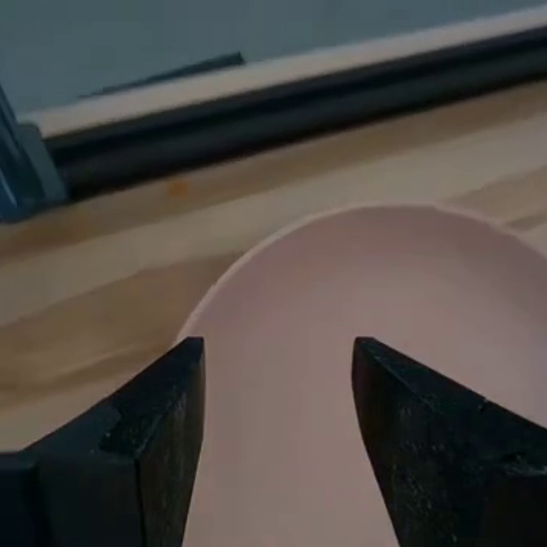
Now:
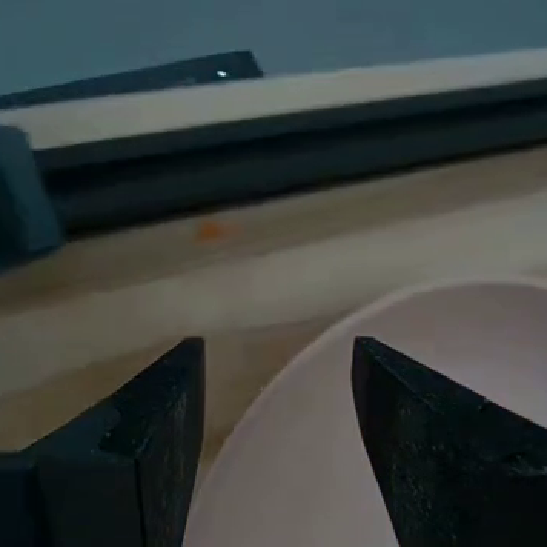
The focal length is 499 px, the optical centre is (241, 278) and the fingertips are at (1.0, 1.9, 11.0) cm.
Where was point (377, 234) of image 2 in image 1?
[310, 181]
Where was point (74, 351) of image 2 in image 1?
[83, 279]
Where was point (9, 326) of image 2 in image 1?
[36, 263]
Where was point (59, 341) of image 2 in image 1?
[71, 273]
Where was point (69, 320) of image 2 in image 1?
[77, 258]
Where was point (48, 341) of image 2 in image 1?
[64, 273]
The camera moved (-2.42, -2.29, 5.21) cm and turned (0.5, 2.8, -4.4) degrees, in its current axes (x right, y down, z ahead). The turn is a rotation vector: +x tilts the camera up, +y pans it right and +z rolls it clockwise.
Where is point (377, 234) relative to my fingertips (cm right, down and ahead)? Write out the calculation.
Match in image 1: (310, 181)
Lens distortion: small
Without the rotation = (310, 181) rotated by (-0.5, -2.8, 4.4) degrees = (292, 191)
Shift in x = 292 - 377 = -85 px
Pixels from centre = 292 - 241 = 51 px
Depth = (focal length * move right - pixels from centre * move ahead) / shift = (499 * (-2.42) - 51 * 5.21) / (-85) = (-1207.58 - 265.71) / (-85) = -1473.29 / (-85) = 17.3 cm
Right of the camera = (x - centre x) * depth / focal length = (377 - 241) * 17.3 / 499 = 4.7 cm
Down from the camera = (y - centre y) * depth / focal length = (234 - 278) * 17.3 / 499 = -1.5 cm
From the fingertips = (right, down, depth) - fingertips = (4.7, -1.5, 17.3) - (1.0, 1.9, 11.0) = (3.7, -3.4, 6.3) cm
Would the fingertips close on that exact spot? no
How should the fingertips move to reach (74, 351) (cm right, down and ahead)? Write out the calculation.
Match in image 1: (83, 279)
Lens distortion: small
Without the rotation = (83, 279) rotated by (-0.5, -2.8, 4.4) degrees = (56, 270)
Shift in y = 270 - 351 = -81 px
Pixels from centre = 270 - 278 = -8 px
Depth = (focal length * move down - pixels from centre * move ahead) / shift = (499 * (-2.29) - (-8) * 5.21) / (-81) = (-1142.71 - (-41.68)) / (-81) = -1101.03 / (-81) = 13.6 cm
Right of the camera = (x - centre x) * depth / focal length = (74 - 241) * 13.6 / 499 = -4.6 cm
Down from the camera = (y - centre y) * depth / focal length = (351 - 278) * 13.6 / 499 = 2.0 cm
From the fingertips = (right, down, depth) - fingertips = (-4.6, 2.0, 13.6) - (1.0, 1.9, 11.0) = (-5.6, 0.1, 2.6) cm
Would the fingertips close on that exact spot? no
